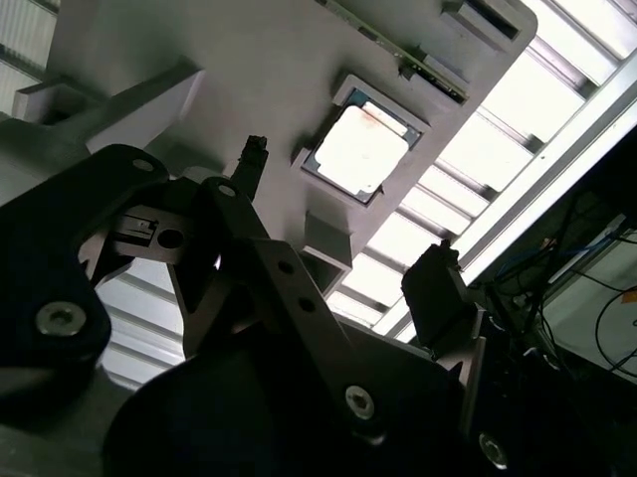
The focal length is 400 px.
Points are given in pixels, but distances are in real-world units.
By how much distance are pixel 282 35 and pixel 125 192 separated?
15.5 cm

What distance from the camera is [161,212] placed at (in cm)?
9.6

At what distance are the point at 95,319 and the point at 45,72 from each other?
0.738 feet

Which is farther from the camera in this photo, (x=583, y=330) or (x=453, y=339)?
(x=583, y=330)

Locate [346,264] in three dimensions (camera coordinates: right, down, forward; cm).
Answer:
(1.8, 1.7, 23.8)

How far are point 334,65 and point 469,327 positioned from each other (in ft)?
0.52

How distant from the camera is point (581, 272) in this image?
1159 millimetres

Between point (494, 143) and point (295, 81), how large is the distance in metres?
0.13

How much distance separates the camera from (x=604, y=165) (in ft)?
3.45

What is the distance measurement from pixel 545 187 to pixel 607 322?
1.32m

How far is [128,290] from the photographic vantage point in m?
0.31

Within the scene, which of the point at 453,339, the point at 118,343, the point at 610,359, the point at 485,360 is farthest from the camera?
the point at 610,359

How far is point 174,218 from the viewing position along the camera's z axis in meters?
0.10

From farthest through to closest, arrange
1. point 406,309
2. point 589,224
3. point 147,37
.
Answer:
1. point 589,224
2. point 406,309
3. point 147,37

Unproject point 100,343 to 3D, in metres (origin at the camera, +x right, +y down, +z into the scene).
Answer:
(-0.033, 0.016, 0.059)

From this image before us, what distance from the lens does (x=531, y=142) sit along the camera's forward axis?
0.24 m

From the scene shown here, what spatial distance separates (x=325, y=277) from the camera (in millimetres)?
258

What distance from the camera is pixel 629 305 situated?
1.22 m

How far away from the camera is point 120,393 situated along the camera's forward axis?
6.1 centimetres

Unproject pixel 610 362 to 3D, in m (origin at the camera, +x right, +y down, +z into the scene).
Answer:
(1.033, 0.442, 1.372)

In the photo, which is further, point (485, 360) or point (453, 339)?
point (453, 339)

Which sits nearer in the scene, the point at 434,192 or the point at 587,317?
the point at 434,192

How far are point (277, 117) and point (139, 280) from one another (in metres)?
0.17
